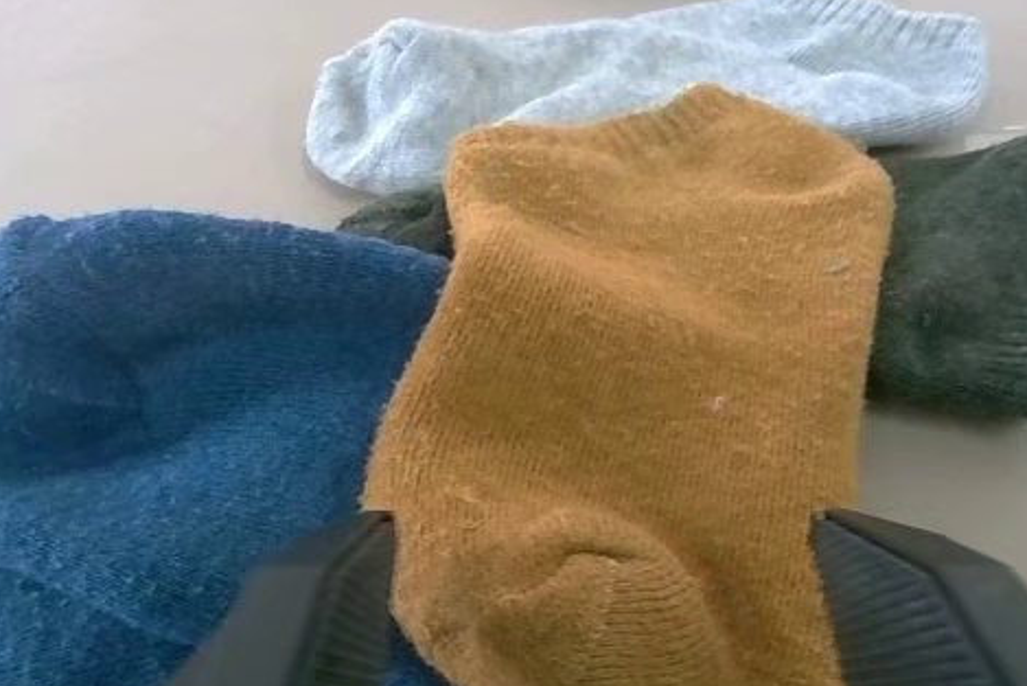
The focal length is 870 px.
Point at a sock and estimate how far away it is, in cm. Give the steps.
Pixel: (863, 66)
Edges: (312, 110), (984, 47)
Size in pixels = √((984 - 312)² + (110 - 47)²) = 675 px
Physical size ≈ 19.1 cm
Distance = focal length · physical size / size in pixels = 870 · 19.1 / 675 = 24.6 cm
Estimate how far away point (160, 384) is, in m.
0.138
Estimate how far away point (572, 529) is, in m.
0.114
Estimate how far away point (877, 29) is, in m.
0.242
